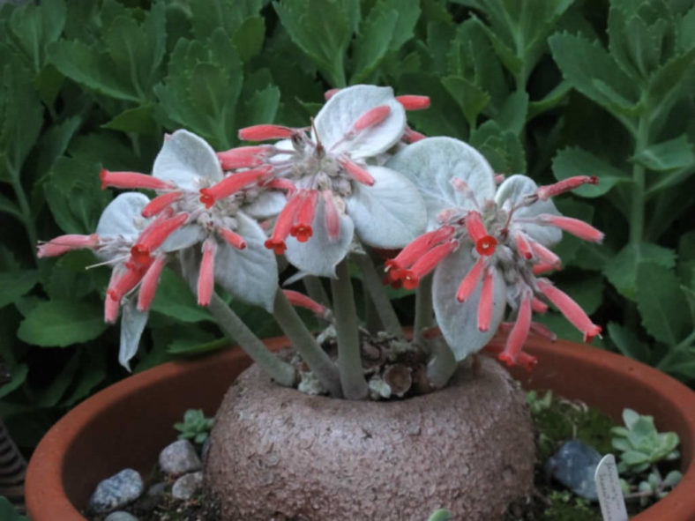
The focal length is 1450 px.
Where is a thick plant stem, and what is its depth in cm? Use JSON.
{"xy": [348, 335], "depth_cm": 58.2}
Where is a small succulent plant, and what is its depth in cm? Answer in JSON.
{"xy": [645, 457], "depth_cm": 63.6}
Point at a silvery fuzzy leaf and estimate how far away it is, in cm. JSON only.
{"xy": [466, 311], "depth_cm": 53.4}
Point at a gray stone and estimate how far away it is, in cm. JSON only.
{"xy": [576, 468], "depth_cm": 64.5}
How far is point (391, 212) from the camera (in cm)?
52.0
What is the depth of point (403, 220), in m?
0.519
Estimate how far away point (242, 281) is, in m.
0.532
